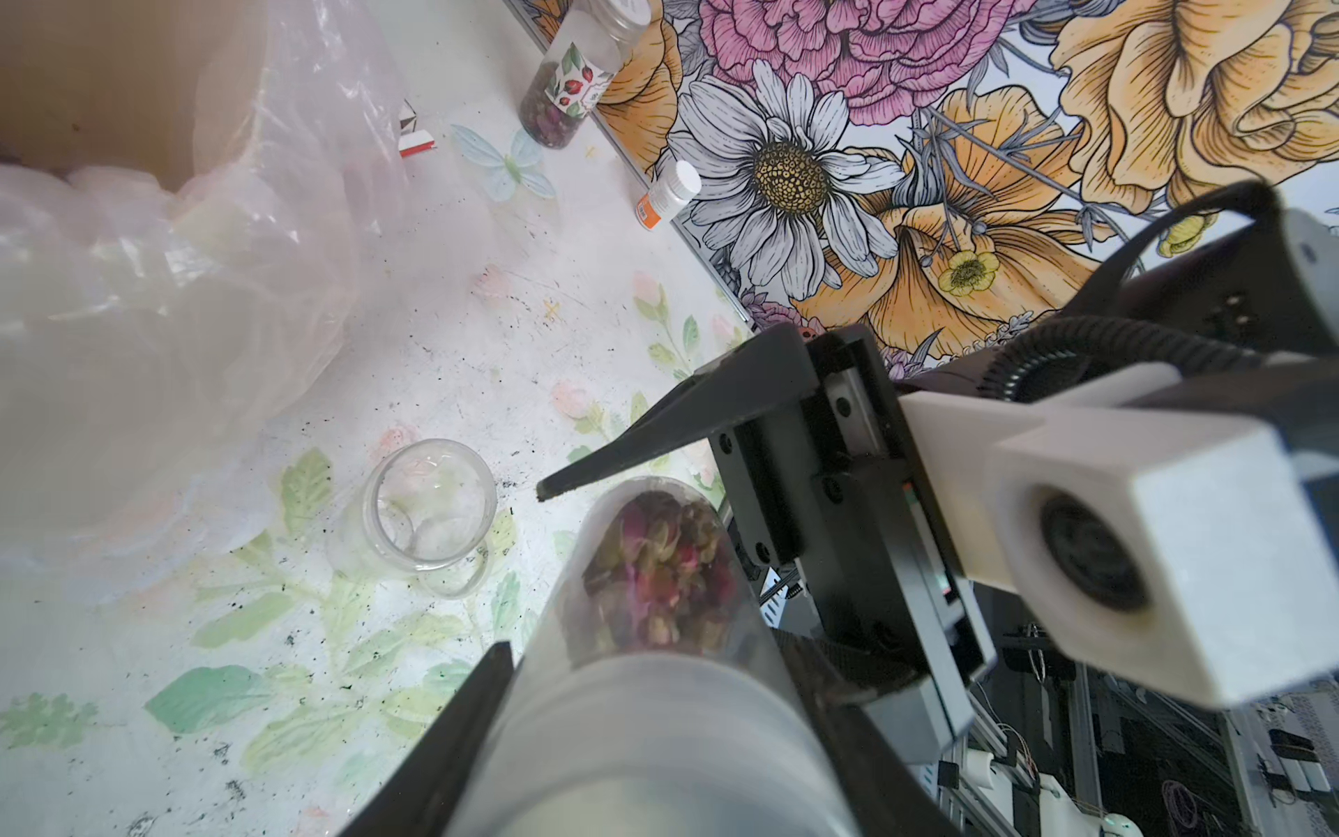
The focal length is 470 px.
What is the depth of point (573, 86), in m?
0.48
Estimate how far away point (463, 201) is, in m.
0.46
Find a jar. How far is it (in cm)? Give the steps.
Position in the image: (602, 27)
Opposite edges: (550, 47), (611, 81)
Span in the image = √((611 - 550)² + (81 - 47)²) = 70 px
True span ≈ 6.6 cm
Depth = focal length · true span / span in the image = 470 · 6.6 / 70 = 44.3 cm
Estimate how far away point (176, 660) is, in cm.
26.2
